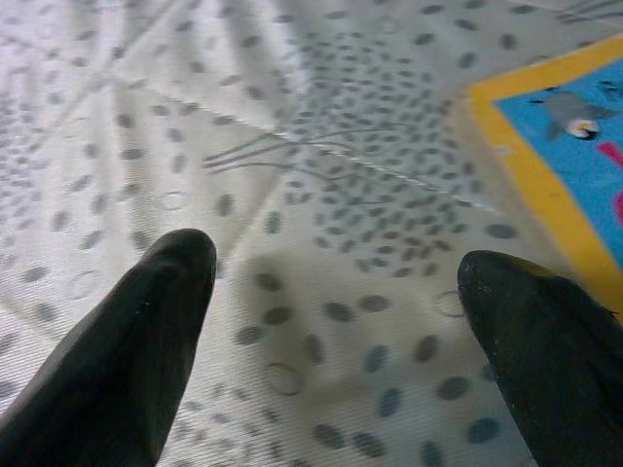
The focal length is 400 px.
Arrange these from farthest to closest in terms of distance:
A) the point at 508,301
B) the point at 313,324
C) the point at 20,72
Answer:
the point at 20,72
the point at 313,324
the point at 508,301

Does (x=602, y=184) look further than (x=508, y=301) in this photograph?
Yes

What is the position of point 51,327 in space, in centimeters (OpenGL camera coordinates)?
(-8.0, -2.9, -11.9)

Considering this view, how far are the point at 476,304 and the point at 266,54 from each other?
120 millimetres

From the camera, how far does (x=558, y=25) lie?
0.142 m

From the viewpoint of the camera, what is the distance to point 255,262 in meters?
0.120

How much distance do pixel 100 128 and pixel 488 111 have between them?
140mm

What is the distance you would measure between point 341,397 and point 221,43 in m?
0.141

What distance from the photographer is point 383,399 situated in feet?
0.326

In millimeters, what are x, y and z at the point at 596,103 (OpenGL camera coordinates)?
(87, 40, -122)

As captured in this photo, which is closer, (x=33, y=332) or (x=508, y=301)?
(x=508, y=301)

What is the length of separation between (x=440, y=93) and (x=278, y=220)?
2.81 inches

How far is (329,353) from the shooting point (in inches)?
4.16

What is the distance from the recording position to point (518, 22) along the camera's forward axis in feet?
0.479

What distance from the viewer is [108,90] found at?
0.158m

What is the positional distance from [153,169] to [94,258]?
0.116ft

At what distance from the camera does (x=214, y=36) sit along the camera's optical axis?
0.535 ft

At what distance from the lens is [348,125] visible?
0.448 ft

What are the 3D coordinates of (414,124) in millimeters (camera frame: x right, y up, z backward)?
(33, 36, -133)

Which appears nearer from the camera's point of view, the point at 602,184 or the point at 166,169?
the point at 602,184

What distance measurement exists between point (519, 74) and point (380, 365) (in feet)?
0.352

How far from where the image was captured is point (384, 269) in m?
0.114

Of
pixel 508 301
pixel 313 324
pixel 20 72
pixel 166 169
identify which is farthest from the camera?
pixel 20 72
